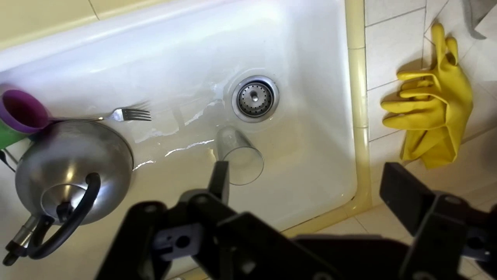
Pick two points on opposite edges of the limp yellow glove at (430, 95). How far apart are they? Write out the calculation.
Real span ≈ 23.3 cm
Opposite edges: (409, 159), (450, 37)
Span in the image = √((450 - 409)² + (159 - 37)²) = 129 px
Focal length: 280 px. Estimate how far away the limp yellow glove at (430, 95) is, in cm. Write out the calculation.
Depth = focal length · real span / span in the image = 280 · 23.3 / 129 = 50.6 cm
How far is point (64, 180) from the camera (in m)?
0.48
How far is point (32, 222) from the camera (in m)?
0.50
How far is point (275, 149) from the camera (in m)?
0.73
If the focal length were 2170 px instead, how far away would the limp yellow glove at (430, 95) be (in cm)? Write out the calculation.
Depth = focal length · real span / span in the image = 2170 · 23.3 / 129 = 391.9 cm
